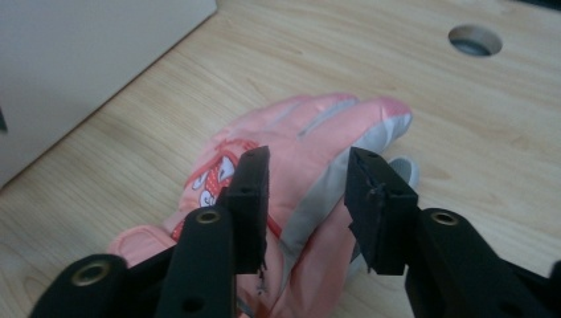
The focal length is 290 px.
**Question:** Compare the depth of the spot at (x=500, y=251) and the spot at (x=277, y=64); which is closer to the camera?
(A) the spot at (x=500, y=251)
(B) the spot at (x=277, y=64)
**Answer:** (A)

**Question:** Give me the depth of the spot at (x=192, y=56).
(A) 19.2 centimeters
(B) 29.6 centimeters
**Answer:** (B)

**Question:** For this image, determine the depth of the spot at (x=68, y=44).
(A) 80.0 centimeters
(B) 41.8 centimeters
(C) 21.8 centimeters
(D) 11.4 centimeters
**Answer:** (C)

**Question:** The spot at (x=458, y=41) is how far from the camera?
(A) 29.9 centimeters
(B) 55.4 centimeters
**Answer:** (A)

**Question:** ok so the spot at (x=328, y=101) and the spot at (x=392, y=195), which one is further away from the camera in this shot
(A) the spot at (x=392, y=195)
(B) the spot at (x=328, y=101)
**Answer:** (B)

